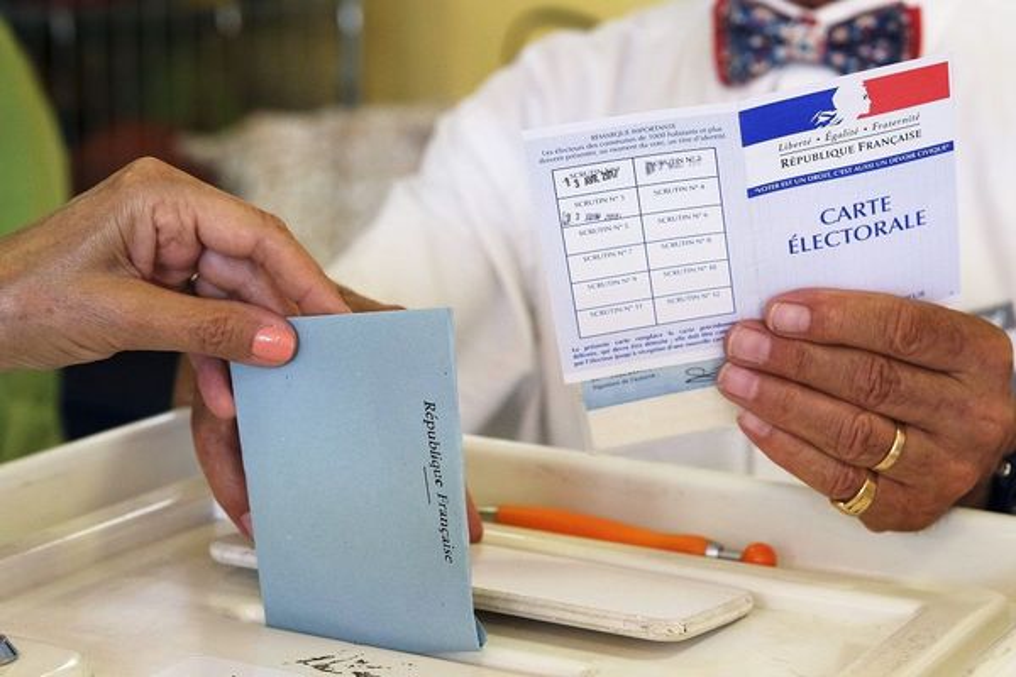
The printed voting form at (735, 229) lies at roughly 113.5 cm from the camera.
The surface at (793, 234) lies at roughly 114.2 cm from the camera.
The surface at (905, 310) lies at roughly 119.0 cm from the camera.
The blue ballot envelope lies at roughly 109.3 cm from the camera.
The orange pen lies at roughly 123.0 cm from the camera.
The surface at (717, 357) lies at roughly 117.2 cm from the camera.
